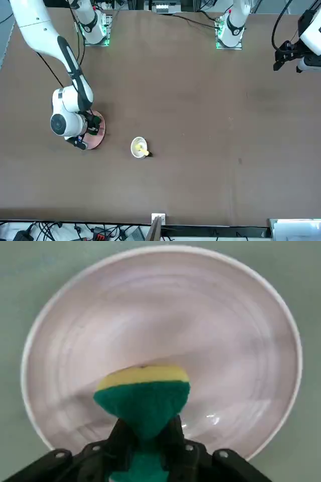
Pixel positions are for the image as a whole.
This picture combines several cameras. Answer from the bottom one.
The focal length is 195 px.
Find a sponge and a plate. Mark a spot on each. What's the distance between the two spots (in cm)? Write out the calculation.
Sponge: pixel (142, 398), depth ~ 13.0 cm
Plate: pixel (225, 341), depth ~ 14.7 cm
Offset across the image ~ 7.4 cm
Depth offset = 14.7 - 13.0 = 1.7 cm
Straight-line distance = sqrt(offset across the image**2 + depth offset**2) = sqrt(7.4**2 + 1.7**2) = 7.6 cm
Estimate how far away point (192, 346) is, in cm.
14.8
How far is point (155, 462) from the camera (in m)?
0.128
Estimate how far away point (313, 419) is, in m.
0.193
